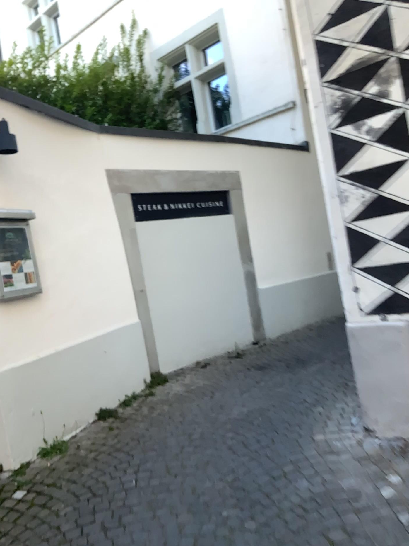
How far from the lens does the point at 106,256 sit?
169 inches

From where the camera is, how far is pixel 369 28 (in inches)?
96.7

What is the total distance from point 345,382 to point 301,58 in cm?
235

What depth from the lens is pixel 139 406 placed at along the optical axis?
3830 millimetres

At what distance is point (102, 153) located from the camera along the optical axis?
4495mm

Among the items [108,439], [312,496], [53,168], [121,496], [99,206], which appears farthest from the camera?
[99,206]

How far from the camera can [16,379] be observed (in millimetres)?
3070

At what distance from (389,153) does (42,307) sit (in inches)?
97.5

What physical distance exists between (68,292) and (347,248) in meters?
2.14

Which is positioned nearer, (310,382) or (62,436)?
(62,436)

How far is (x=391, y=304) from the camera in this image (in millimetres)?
2617

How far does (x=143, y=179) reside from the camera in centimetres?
487

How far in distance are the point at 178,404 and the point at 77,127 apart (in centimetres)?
258

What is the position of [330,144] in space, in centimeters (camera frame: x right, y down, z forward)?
(71, -73, 268)

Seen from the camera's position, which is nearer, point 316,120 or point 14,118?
point 316,120

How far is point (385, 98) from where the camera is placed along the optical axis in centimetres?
246

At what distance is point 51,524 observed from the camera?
233 centimetres

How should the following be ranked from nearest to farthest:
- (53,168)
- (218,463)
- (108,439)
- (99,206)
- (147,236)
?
(218,463) → (108,439) → (53,168) → (99,206) → (147,236)

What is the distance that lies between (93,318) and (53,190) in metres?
1.08

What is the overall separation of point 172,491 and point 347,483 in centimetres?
88

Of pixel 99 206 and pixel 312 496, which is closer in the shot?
pixel 312 496

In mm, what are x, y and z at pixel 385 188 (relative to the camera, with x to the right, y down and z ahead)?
(968, -452, 2529)

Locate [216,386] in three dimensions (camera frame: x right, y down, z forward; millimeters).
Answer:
(100, 983, 4124)
